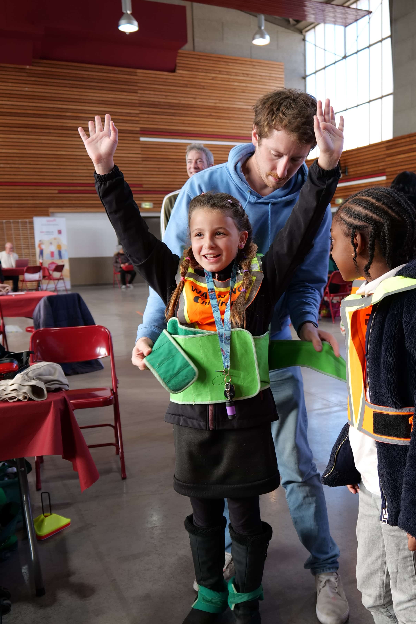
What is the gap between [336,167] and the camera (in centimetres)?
172

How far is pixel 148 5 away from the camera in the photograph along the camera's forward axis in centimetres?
1661

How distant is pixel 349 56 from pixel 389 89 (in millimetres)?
2628

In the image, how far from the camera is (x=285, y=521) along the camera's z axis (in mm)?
2831

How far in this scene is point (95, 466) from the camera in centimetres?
244

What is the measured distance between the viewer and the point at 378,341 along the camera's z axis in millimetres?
1252

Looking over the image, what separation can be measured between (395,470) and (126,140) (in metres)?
18.5

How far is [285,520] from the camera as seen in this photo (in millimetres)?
2839

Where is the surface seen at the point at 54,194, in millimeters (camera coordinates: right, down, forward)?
(-4507, -3441, 17992)

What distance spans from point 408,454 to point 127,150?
18337 mm

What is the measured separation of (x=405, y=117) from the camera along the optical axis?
15.2m

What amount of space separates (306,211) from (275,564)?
154cm

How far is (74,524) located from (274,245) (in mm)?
1882

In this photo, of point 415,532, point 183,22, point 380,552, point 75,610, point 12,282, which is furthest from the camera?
point 183,22

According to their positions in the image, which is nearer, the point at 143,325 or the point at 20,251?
the point at 143,325

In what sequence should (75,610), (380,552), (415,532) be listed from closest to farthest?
(415,532), (380,552), (75,610)

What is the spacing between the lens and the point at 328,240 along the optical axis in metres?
2.08

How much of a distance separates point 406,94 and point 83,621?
15.6 meters

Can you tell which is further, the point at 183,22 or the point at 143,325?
the point at 183,22

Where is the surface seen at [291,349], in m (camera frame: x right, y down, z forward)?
(0.28, 0.12, 1.90)

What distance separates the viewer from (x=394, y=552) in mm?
1286

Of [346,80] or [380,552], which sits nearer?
[380,552]

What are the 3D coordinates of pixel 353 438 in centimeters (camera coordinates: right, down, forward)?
(37, 32, 143)
